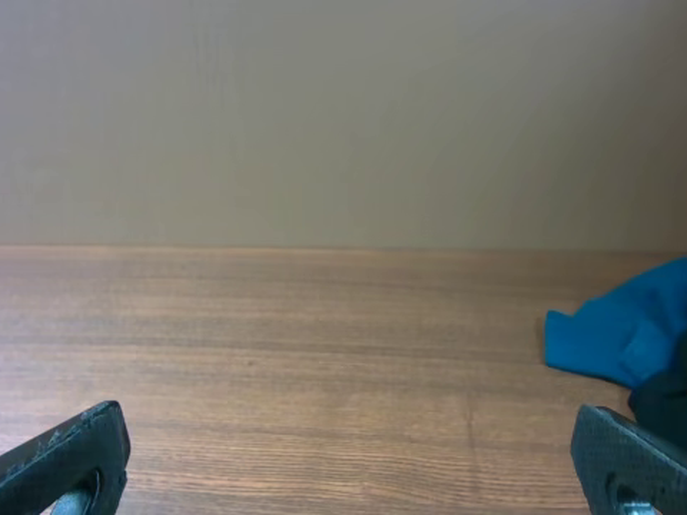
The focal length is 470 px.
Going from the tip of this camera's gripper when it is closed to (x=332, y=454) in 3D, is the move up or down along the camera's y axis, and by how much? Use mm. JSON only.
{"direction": "down", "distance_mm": 102}

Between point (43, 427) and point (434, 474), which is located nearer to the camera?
point (434, 474)

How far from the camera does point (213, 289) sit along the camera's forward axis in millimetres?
538

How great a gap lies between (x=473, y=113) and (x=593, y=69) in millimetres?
137

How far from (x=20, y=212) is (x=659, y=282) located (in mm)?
790

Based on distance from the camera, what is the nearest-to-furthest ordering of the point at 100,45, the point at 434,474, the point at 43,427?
the point at 434,474 → the point at 43,427 → the point at 100,45

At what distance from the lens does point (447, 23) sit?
19.46 inches

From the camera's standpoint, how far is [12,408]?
37.4 cm

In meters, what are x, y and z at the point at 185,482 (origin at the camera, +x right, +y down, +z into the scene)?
(-0.103, 0.147, 0.306)

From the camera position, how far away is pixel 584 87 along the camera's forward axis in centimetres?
51.3

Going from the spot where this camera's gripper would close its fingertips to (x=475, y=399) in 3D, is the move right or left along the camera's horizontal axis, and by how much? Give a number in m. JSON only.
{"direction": "right", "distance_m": 0.102}

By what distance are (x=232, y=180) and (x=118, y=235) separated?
18.9 centimetres

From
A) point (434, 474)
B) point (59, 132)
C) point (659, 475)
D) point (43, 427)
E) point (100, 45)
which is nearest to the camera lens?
point (659, 475)

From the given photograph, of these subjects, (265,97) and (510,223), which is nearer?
(265,97)

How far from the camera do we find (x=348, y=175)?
583 mm

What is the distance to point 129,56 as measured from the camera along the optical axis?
21.11 inches

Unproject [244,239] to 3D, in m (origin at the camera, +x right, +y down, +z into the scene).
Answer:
(-0.135, -0.024, 0.639)

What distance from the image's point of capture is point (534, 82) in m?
0.514

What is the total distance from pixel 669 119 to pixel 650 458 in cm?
59.0

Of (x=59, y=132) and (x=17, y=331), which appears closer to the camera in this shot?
(x=17, y=331)

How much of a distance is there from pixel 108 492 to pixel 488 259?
0.553m

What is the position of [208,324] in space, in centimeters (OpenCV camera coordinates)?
(-13.6, 6.7, 47.3)

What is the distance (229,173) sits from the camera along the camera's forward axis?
0.594m

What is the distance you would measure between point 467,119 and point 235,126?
277mm

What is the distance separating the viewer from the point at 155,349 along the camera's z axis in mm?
438

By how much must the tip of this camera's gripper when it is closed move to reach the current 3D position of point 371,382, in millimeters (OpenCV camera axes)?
(20, 70, 293)

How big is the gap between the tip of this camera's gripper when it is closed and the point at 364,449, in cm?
25.1
